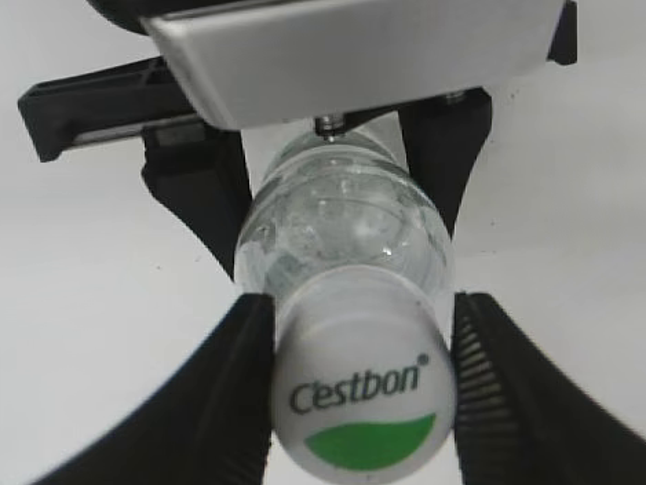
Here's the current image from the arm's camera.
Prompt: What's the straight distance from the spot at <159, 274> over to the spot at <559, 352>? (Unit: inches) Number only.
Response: 7.0

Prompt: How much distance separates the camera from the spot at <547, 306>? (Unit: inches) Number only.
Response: 11.5

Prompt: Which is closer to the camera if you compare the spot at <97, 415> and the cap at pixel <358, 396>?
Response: cap at pixel <358, 396>

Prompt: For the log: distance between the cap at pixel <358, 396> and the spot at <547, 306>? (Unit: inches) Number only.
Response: 8.4

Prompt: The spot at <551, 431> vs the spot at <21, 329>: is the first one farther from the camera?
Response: No.

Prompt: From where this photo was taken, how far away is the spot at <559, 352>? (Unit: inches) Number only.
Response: 11.7

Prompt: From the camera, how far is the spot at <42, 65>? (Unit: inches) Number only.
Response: 10.9

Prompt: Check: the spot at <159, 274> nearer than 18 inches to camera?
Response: Yes.

